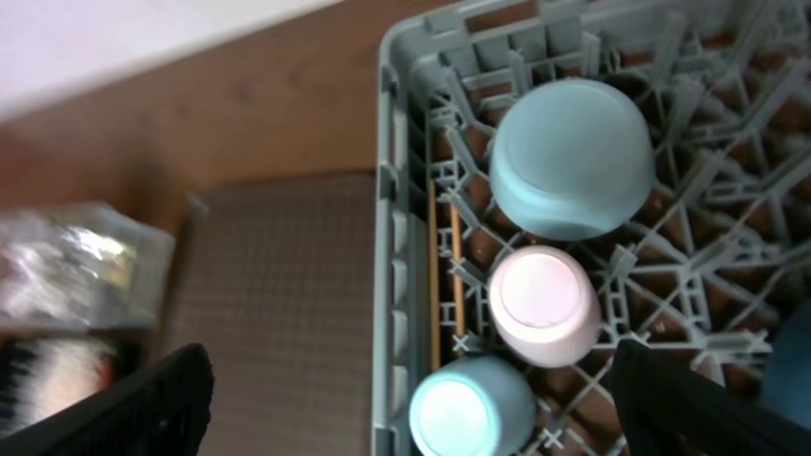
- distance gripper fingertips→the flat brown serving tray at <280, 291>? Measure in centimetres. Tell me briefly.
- About 37.4 centimetres from the flat brown serving tray at <280, 291>.
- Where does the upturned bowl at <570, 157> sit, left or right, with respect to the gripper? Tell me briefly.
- The upturned bowl at <570, 157>? right.
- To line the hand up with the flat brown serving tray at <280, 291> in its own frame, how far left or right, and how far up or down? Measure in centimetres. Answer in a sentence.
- The alignment correction needed for the flat brown serving tray at <280, 291> in the gripper frame is 13.3 centimetres left and 17.8 centimetres down.
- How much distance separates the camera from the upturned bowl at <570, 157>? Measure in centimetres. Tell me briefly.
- Roughly 27.1 centimetres from the viewpoint.
